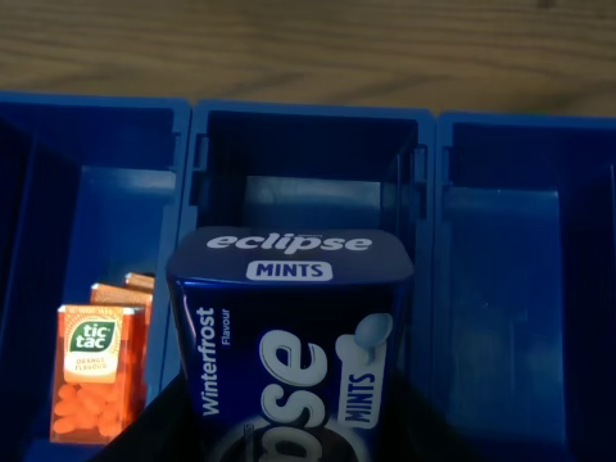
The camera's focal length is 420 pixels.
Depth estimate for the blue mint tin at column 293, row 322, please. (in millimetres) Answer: 61
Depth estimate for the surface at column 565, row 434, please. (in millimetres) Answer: 221
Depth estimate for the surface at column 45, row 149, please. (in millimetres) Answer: 214
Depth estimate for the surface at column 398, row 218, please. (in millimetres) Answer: 197
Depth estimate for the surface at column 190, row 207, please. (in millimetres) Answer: 164
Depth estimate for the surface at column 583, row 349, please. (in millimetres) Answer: 214
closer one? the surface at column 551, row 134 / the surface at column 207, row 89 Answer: surface at column 551, row 134
